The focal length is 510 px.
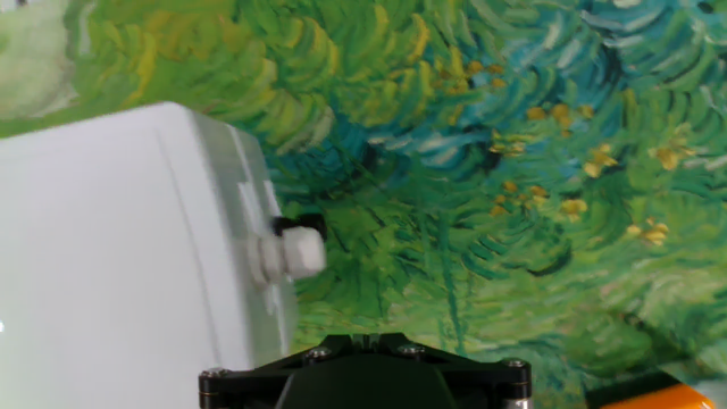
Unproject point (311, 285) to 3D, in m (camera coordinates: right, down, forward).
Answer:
(-0.048, 0.064, 0.441)

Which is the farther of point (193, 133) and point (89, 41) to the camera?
point (89, 41)

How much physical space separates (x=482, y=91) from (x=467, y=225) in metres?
0.114

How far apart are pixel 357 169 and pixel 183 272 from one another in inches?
8.54

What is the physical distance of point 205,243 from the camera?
241mm

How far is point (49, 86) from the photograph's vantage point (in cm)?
41.5

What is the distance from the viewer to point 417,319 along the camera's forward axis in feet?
1.472

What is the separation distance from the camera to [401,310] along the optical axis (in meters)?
0.447

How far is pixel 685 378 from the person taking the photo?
461 millimetres

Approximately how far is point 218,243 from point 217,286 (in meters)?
0.021

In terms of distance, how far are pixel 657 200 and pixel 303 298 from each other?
1.044 ft

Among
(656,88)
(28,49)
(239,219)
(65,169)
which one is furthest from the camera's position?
(656,88)

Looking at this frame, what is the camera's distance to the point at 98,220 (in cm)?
23.9

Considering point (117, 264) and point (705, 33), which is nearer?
point (117, 264)

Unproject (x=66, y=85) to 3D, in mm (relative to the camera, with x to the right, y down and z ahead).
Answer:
(-244, -102, 416)

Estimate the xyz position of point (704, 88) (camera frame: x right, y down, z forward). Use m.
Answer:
(0.289, -0.106, 0.440)

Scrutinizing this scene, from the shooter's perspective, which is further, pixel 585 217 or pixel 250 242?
pixel 585 217

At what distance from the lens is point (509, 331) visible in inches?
17.84

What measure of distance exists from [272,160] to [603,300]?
12.34 inches

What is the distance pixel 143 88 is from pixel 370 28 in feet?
0.628

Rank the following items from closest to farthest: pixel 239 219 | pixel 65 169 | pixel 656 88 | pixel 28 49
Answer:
1. pixel 65 169
2. pixel 239 219
3. pixel 28 49
4. pixel 656 88

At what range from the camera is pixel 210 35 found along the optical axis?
41.8cm

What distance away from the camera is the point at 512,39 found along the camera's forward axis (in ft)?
1.408
